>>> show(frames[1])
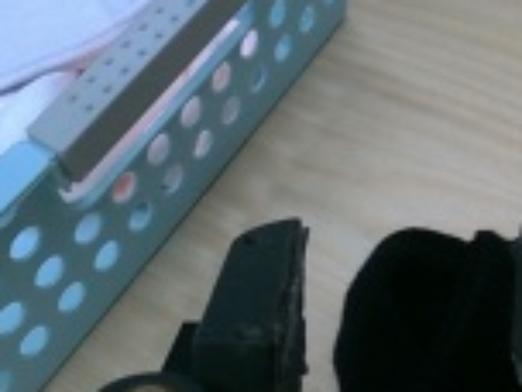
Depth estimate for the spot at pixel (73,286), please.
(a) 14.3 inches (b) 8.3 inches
b
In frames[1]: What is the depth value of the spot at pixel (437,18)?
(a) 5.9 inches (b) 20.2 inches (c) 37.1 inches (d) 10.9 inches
d
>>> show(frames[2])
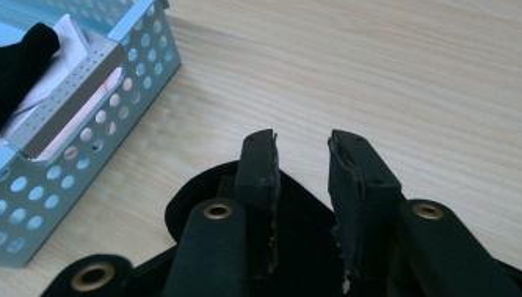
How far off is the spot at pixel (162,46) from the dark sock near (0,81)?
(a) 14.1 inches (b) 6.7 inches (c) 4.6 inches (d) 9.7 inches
c
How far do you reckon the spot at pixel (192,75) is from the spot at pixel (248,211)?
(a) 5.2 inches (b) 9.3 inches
b
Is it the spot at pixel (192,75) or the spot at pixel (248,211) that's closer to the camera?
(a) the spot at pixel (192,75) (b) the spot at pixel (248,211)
b
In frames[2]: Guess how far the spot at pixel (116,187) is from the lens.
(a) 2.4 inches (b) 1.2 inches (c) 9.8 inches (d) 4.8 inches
c
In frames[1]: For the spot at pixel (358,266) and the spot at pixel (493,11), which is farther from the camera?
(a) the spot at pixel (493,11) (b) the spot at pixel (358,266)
a
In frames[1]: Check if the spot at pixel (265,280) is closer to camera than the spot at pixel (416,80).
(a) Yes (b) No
a
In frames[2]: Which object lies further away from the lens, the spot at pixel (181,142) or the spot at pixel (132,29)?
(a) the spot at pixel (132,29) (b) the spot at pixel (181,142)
b
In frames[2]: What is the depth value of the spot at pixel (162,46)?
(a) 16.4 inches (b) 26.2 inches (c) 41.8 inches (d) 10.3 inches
d
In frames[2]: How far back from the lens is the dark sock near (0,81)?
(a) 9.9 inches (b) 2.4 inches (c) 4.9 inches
a
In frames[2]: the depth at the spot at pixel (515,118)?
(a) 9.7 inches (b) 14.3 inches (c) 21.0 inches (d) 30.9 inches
a
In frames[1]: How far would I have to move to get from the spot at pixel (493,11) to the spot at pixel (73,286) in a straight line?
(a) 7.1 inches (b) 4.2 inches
a
